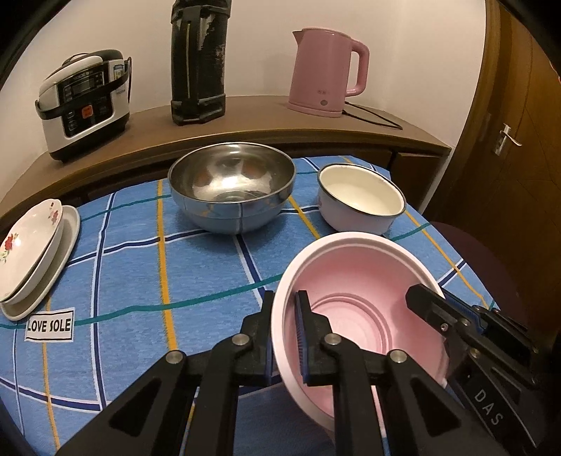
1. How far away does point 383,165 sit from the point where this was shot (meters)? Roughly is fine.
Depth: 0.49 meters.
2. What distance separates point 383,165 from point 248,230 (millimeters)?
Looks like 452 millimeters.
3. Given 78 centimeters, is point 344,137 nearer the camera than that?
yes
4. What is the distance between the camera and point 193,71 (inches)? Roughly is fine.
The depth is 10 inches.
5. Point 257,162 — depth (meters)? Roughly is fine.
About 0.23 meters from the camera.
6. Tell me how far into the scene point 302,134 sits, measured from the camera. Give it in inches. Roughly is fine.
14 inches or so.
